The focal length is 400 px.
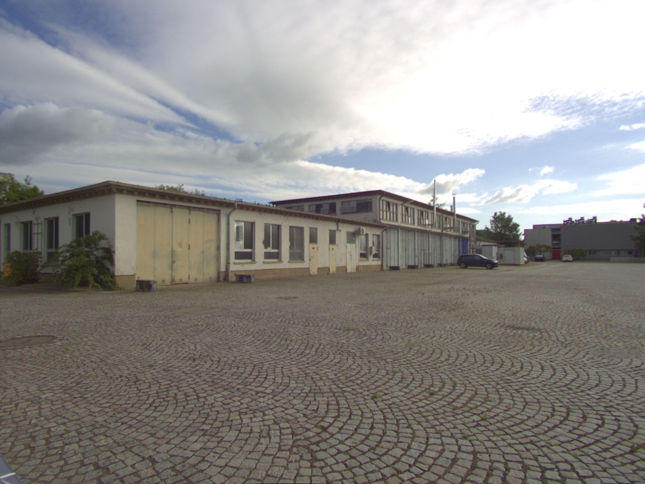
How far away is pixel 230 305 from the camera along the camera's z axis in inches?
446

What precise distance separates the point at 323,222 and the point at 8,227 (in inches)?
774

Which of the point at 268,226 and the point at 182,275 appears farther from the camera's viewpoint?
the point at 268,226

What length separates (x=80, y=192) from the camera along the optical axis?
16447 mm

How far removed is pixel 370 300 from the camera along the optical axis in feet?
43.7

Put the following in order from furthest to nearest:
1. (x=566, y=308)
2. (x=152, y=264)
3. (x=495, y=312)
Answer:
(x=152, y=264), (x=566, y=308), (x=495, y=312)

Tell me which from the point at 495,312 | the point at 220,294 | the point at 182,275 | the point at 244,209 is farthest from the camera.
the point at 244,209

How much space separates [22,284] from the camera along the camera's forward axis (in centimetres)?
1725

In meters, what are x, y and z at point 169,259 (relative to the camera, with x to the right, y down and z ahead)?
(-7.07, 0.77, 18.06)

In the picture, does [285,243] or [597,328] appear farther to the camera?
[285,243]

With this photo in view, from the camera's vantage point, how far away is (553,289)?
1769cm

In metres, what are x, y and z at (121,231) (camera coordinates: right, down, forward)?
(-8.25, -0.41, 15.98)

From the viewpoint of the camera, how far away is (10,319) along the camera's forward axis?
859cm

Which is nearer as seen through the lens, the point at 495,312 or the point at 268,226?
the point at 495,312

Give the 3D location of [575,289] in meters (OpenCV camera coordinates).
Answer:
(10.63, 1.95, 17.77)

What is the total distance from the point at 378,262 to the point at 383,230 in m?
3.80

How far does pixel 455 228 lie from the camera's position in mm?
57623

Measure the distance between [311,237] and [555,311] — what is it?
20.3 metres

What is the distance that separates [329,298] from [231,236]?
914cm

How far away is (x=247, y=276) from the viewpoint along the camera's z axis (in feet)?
64.8

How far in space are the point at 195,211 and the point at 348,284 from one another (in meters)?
8.50

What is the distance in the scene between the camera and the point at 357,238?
3367 cm

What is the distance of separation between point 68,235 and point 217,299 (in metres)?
9.58
